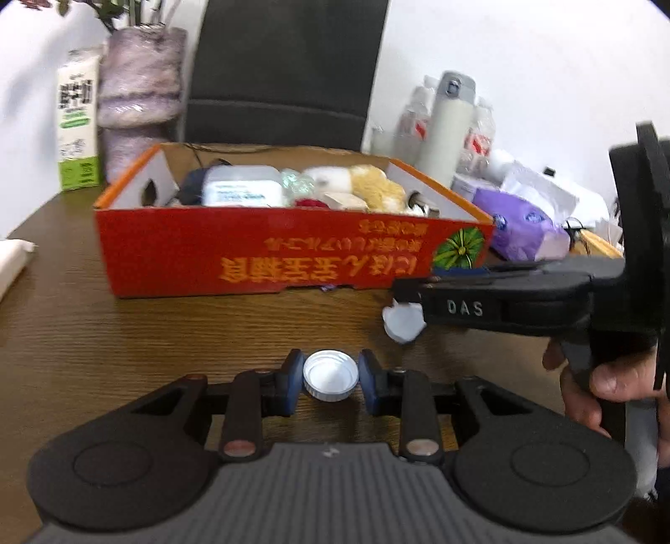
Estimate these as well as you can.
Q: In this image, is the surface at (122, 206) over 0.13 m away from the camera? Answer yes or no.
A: Yes
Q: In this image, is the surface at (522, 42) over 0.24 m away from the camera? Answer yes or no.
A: Yes
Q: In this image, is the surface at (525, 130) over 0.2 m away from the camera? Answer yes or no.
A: Yes
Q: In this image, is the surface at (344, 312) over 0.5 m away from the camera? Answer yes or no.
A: No
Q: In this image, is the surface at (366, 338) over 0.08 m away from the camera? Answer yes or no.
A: Yes
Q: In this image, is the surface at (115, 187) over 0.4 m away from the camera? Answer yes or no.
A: No
